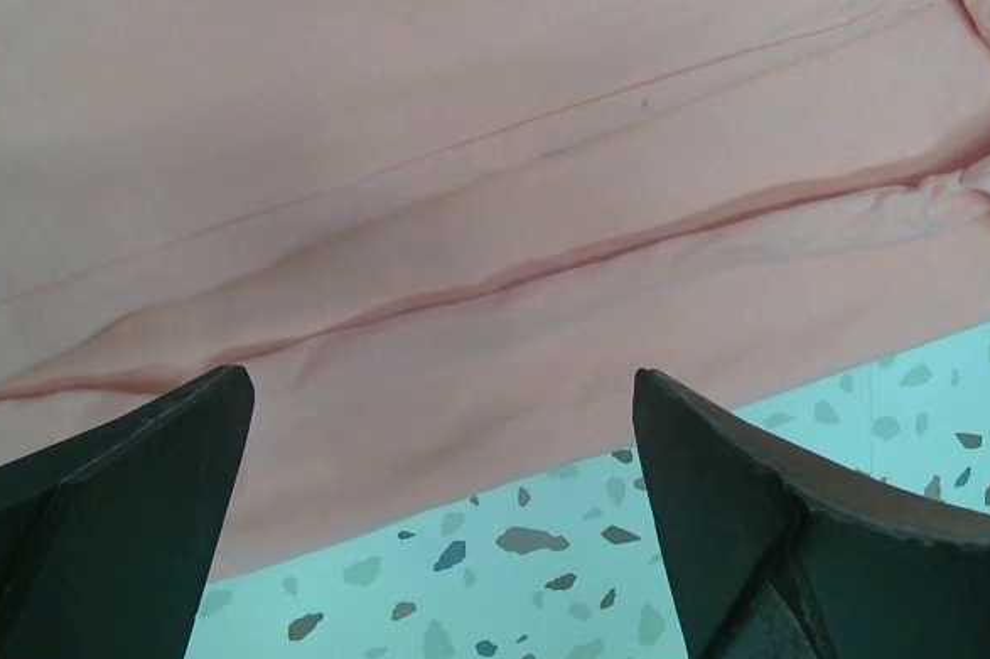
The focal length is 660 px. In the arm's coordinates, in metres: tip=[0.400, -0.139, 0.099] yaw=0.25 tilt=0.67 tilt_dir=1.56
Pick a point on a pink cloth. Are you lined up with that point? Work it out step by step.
Pink cloth: at (449, 149)
Going straight down, the gripper lands at: (399, 295)
Gap right in the image: about 0.018 m
Gap up in the image: about 0.051 m
Image right, in the arm's axes = (cos(yaw), sin(yaw)) = (cos(0.25), sin(0.25)) = (0.969, 0.247)
Image up, in the arm's axes = (-sin(yaw), cos(yaw)) = (-0.247, 0.969)
Move = gap right * image right + gap up * image up = 0.018 * (0.969, 0.247) + 0.051 * (-0.247, 0.969) = (0.005, 0.054) m
Goal = tip + move = (0.400, -0.139) + (0.005, 0.054) = (0.405, -0.085) m
Length of the move = sqrt(0.005^2 + 0.054^2) = 0.054 m
Lined up (within 0.02 m)? 0.054 >= 0.02, so no
